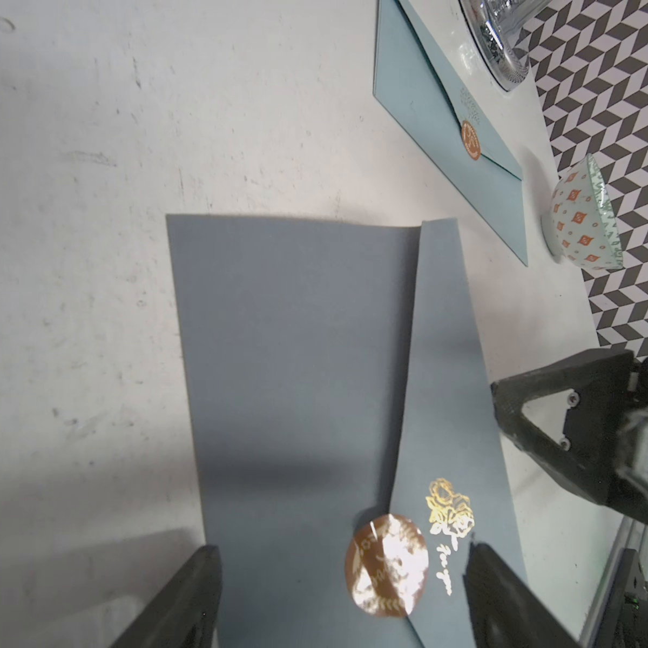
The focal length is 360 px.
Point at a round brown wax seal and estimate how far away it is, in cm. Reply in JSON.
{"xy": [387, 557], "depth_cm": 12.7}
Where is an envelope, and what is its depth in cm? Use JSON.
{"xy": [423, 93], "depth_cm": 25.4}
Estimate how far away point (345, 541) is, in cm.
12.7
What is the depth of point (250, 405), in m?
0.117
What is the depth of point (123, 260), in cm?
9.9
